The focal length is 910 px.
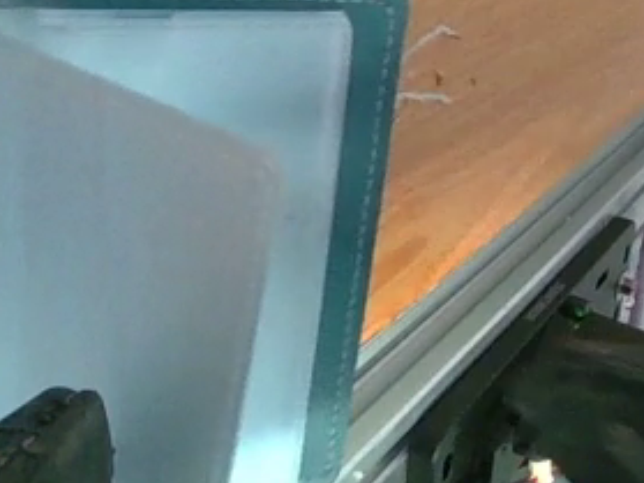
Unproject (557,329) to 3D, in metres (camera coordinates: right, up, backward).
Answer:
(0.096, -0.035, -0.370)

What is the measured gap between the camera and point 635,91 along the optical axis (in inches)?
16.22

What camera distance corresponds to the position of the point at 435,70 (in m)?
0.243

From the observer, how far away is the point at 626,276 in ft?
1.480

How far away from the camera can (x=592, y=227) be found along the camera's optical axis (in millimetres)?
407

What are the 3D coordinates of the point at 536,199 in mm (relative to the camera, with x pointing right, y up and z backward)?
(84, 16, -348)

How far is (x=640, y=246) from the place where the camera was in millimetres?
487

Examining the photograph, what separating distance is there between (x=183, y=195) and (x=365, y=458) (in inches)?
7.25

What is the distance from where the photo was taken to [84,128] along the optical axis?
0.116 metres

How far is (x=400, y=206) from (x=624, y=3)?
0.562 ft

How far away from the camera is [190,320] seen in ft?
0.382

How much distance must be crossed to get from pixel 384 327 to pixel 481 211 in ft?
0.192

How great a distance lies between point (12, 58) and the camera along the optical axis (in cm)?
11.7

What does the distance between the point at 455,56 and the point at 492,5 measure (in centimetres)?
2.2

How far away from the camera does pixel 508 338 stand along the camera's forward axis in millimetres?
345

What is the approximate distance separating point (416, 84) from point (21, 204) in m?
0.136

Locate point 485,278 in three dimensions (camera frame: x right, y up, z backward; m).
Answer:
(0.059, -0.013, -0.327)
